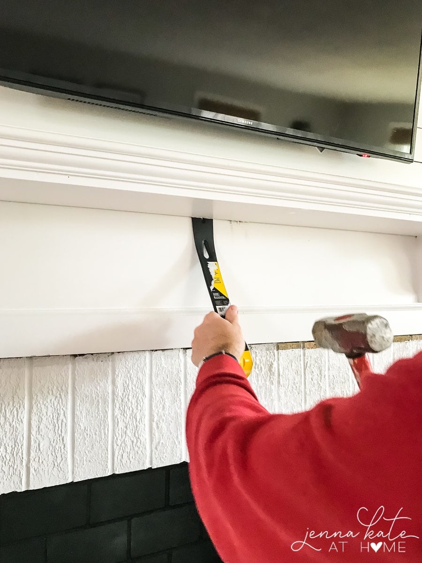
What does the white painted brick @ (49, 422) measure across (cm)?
5.5
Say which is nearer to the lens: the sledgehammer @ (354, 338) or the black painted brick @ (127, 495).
sledgehammer
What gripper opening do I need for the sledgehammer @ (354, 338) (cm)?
10.8
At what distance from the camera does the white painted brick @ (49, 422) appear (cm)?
79.3
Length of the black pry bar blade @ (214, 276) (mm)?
298
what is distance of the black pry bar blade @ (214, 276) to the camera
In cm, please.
88.8
